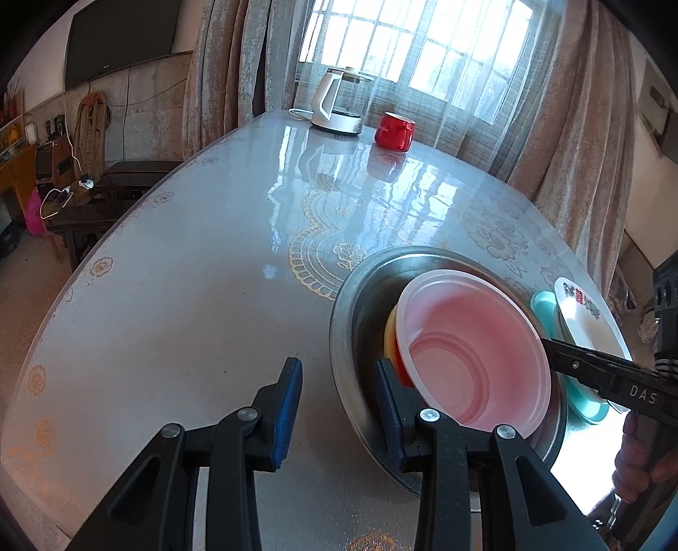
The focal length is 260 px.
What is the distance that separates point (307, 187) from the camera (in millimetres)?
314

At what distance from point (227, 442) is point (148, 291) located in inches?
6.25

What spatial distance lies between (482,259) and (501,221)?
0.755 feet

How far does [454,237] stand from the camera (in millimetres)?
323

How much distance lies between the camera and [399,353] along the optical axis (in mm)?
113

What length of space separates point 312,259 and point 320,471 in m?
0.167

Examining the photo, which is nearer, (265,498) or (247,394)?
(265,498)

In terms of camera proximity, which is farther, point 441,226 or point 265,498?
point 441,226

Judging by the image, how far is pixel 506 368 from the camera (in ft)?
0.488

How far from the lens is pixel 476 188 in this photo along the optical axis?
1.798 ft

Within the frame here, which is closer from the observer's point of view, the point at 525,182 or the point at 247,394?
the point at 247,394

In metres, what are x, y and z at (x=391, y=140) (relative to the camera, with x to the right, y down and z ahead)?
(0.128, -0.363, 0.522)

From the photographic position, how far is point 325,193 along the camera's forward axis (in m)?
0.313

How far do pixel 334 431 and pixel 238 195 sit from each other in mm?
263

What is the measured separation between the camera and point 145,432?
4.04 inches

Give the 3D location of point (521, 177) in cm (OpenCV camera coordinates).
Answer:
(81.1, -52.3, 84.5)

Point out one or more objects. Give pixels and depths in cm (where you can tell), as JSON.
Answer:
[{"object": "red mug", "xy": [394, 132], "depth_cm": 50.5}, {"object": "white plate", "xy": [581, 314]}, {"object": "teal plate", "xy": [543, 303], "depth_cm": 26.4}, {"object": "steel bowl", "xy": [344, 305], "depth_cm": 12.9}, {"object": "translucent pink bowl", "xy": [466, 339], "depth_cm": 17.2}, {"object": "red bowl", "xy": [391, 335], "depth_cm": 12.4}]

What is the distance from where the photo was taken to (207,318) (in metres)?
0.164
